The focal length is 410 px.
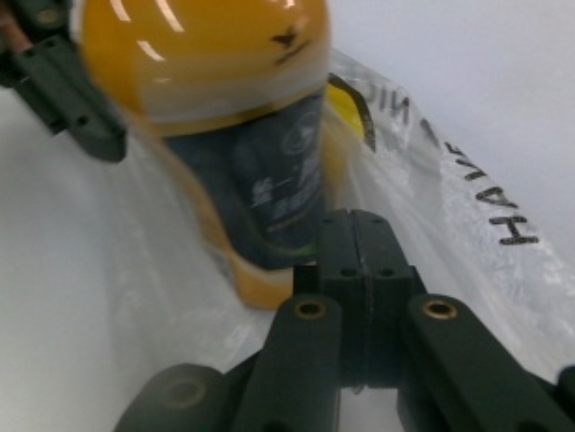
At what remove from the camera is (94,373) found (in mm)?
180

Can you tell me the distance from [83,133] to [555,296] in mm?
195

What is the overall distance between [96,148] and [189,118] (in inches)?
2.82

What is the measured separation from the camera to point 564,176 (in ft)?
0.66

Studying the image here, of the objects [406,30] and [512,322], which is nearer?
[512,322]

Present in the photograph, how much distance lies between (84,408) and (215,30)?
0.538 feet

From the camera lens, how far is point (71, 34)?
15.3cm

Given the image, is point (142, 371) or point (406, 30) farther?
point (406, 30)

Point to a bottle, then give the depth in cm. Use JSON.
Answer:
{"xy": [226, 90], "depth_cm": 8.5}

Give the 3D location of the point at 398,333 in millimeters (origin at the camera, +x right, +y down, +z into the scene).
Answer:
(22, 23, 78)

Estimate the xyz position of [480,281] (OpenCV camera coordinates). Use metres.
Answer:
(0.086, 0.029, 0.174)

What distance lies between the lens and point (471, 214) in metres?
0.19

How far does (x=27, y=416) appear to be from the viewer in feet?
0.57

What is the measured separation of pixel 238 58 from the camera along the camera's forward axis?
0.266 feet

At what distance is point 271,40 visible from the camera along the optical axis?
0.08 metres

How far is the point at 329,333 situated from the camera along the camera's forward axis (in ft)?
0.21

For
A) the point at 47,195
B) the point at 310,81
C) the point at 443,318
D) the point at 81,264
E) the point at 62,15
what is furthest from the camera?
the point at 47,195

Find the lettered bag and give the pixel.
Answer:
[486, 214]

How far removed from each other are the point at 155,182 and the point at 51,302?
80 mm
